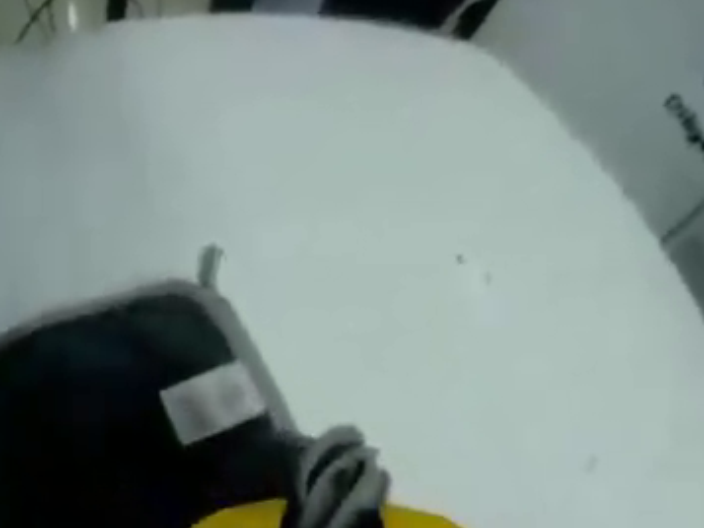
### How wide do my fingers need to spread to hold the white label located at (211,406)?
Around 3.3 centimetres

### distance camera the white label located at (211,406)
Around 20.2 centimetres

